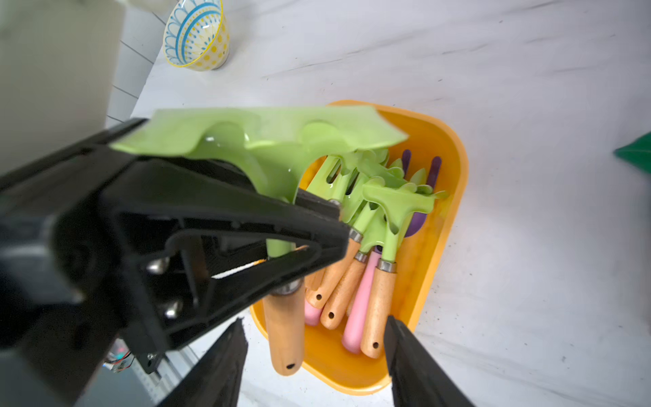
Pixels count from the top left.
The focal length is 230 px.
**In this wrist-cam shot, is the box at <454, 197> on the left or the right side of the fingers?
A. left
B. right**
B. right

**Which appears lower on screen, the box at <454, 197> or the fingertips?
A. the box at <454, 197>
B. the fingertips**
B. the fingertips

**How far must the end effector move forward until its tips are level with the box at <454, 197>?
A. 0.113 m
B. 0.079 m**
A. 0.113 m

